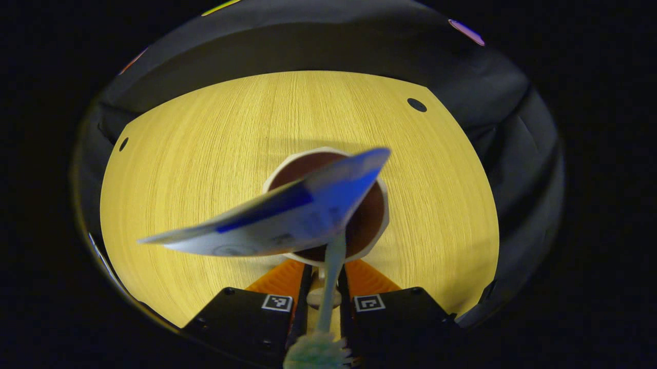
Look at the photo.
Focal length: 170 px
Camera-to-point at (391,86) range (meters)? Roughly is fine.

0.31 m

depth from camera for the point at (439,195)
I need it in meters. Roughly is fine.

0.22 m

How far is the point at (452,216) from where the picture was taken (meters)? Roughly is fine.

0.20 m

How far is it from the point at (417,291) over to the point at (439,195) (meters)? Roughly is fine.

0.22 m

